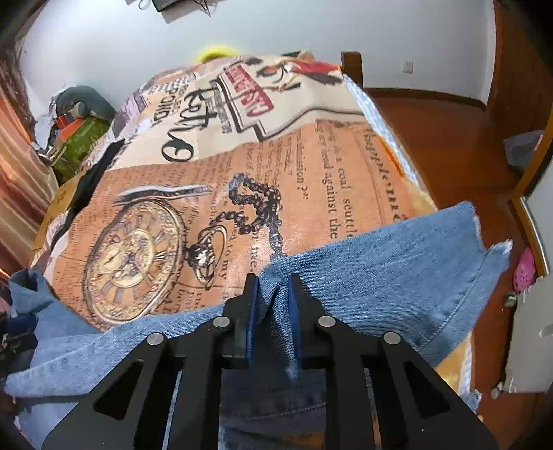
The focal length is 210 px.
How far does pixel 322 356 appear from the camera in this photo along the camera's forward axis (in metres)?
0.064

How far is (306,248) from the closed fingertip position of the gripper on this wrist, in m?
0.036

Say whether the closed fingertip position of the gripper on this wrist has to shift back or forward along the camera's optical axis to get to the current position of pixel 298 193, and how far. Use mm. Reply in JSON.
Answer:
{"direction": "forward", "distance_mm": 37}

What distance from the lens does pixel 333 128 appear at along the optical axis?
198 millimetres

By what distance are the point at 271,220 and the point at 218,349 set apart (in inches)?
4.30

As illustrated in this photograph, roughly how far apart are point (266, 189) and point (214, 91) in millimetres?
308

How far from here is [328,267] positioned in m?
0.124

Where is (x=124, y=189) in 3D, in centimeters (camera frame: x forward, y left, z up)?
(22.5, 18.9, 5.5)

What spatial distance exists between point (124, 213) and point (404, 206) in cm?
28.3

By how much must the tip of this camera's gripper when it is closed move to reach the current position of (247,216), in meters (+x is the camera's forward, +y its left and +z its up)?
(0.042, 0.020, 0.049)

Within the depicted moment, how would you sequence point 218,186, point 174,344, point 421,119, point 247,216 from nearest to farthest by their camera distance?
point 174,344 → point 247,216 → point 218,186 → point 421,119

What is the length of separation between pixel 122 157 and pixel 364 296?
0.364 m

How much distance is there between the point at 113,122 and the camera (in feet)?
1.620

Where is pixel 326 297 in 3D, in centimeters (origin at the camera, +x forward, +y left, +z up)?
(11.9, -3.3, -3.8)

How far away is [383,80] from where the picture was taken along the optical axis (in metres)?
0.986

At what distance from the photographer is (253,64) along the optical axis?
13.10 inches

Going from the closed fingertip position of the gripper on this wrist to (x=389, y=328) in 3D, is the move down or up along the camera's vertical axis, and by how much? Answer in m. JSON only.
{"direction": "down", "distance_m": 0.021}

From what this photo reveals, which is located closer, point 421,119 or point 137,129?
point 137,129

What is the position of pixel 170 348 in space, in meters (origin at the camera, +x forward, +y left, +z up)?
(0.063, 0.036, -0.042)

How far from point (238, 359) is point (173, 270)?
122mm

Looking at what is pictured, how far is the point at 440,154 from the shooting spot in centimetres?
77.0

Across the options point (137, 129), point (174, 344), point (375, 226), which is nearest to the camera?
point (174, 344)

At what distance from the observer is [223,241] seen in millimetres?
167

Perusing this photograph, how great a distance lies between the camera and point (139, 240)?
183 millimetres

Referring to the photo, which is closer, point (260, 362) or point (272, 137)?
point (260, 362)

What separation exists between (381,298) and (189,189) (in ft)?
0.659
